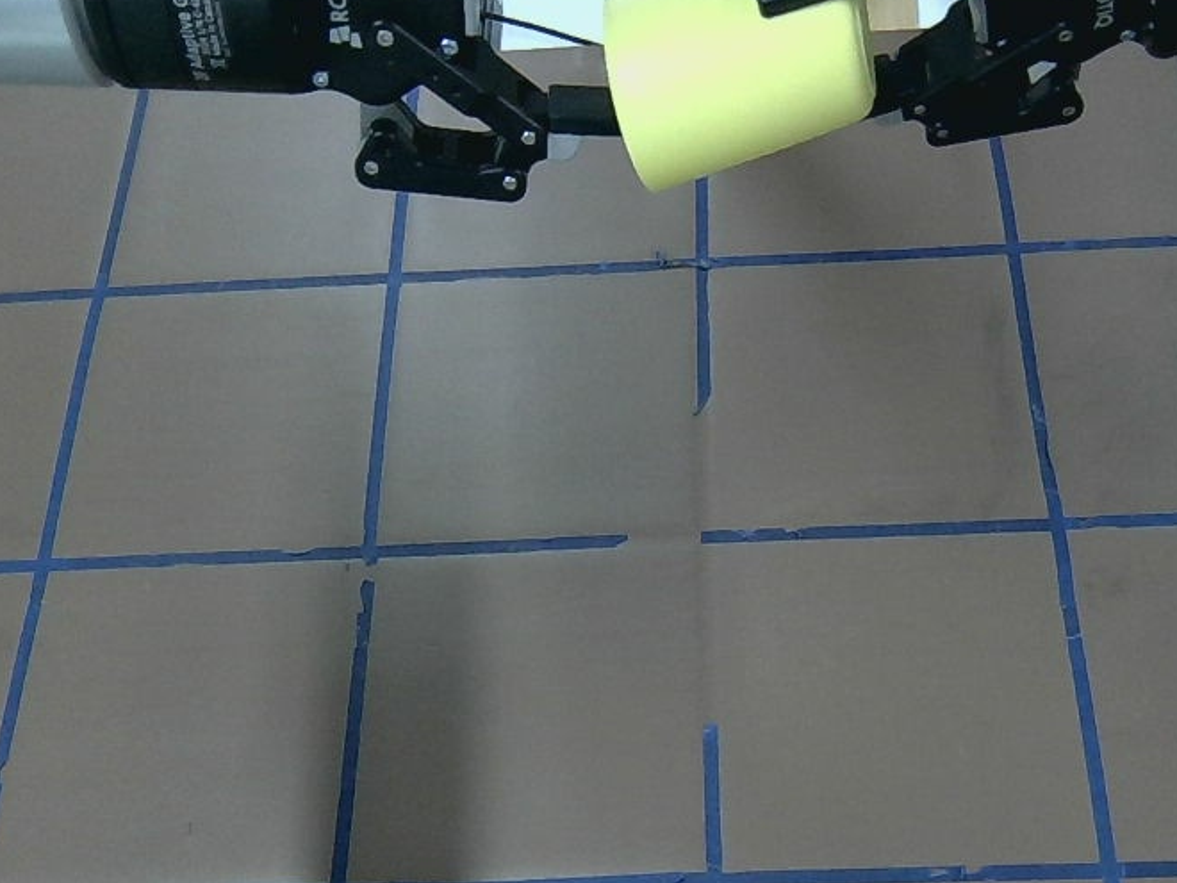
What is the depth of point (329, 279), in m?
0.995
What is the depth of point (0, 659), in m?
0.874
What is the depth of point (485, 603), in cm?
87.0
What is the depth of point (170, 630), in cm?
87.5
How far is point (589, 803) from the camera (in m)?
0.807
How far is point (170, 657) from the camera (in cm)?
86.9
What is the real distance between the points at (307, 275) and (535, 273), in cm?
18.4
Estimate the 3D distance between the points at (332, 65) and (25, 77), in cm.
9.2
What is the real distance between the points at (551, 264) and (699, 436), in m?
0.197
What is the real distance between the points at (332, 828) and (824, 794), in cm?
32.0
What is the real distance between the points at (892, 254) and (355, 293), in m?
0.425
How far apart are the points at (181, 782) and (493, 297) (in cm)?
42.8
